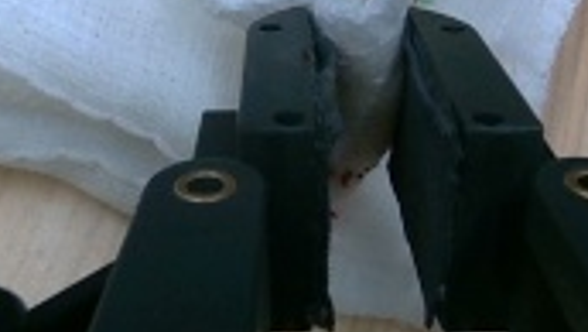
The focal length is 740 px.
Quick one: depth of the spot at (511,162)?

0.077m.

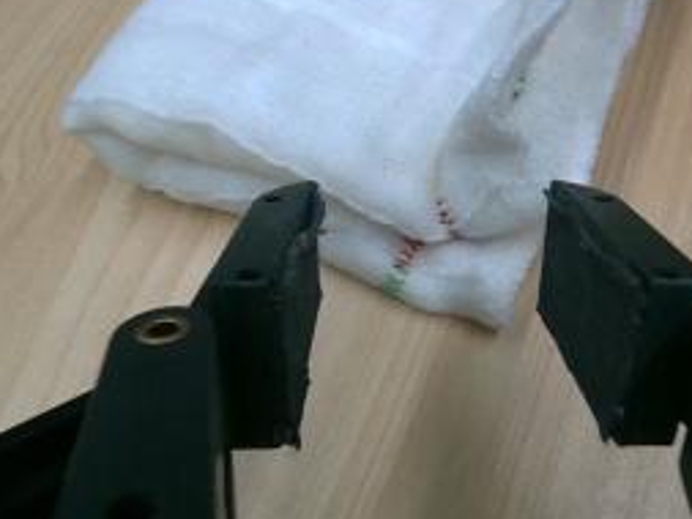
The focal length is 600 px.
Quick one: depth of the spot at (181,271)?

0.165m.

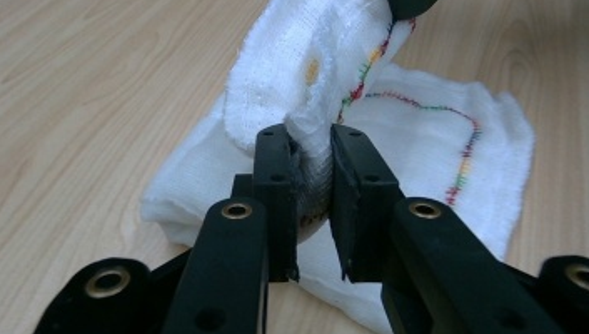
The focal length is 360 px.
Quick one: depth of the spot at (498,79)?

0.231m.

